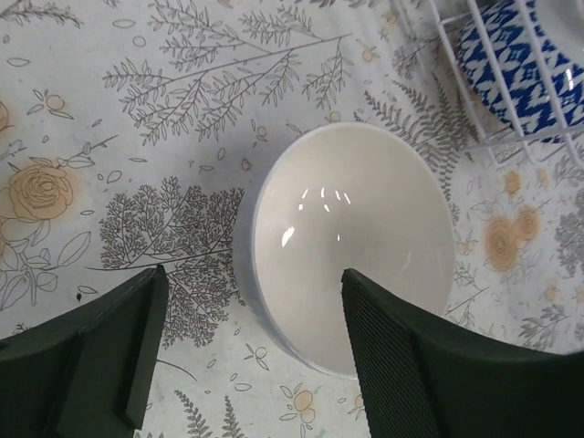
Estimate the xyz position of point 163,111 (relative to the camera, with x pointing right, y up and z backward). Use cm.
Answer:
(-6.9, 5.7, -20.5)

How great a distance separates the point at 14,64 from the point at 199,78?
90 mm

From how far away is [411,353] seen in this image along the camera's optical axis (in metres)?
0.08

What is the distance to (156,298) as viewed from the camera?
0.13 m

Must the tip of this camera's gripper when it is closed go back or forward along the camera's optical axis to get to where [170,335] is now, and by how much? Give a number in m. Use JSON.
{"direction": "forward", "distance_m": 0.049}

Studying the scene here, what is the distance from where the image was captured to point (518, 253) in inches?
13.69

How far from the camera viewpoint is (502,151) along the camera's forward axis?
0.35m

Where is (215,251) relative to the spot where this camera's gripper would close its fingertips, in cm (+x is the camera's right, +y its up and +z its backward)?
(-2.7, 0.2, -6.5)

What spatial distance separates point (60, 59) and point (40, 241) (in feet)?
0.29

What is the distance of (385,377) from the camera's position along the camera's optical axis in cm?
9.9

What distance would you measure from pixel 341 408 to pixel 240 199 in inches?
5.69

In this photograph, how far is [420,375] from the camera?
0.08 metres

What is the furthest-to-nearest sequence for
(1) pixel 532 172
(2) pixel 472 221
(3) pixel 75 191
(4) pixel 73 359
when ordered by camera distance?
(1) pixel 532 172, (2) pixel 472 221, (3) pixel 75 191, (4) pixel 73 359

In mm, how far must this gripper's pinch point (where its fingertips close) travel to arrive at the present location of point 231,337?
82

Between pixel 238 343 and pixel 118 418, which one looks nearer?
pixel 118 418

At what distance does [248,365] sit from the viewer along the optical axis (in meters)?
0.22

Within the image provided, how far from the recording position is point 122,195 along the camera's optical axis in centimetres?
19.1

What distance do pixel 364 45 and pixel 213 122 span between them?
0.13 meters

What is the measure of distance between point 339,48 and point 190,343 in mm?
211

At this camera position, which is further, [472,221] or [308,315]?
[472,221]

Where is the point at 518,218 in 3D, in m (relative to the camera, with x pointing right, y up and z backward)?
(0.193, 0.000, -0.352)

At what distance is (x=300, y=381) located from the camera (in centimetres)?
23.3

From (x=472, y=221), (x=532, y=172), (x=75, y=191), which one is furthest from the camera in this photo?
(x=532, y=172)

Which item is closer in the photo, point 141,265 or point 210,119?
point 141,265

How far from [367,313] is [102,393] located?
0.236ft

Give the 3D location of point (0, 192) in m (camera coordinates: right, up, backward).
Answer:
(-0.131, 0.012, -0.164)

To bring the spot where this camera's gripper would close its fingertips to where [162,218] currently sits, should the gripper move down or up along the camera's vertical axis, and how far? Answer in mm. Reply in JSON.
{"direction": "up", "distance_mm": 21}
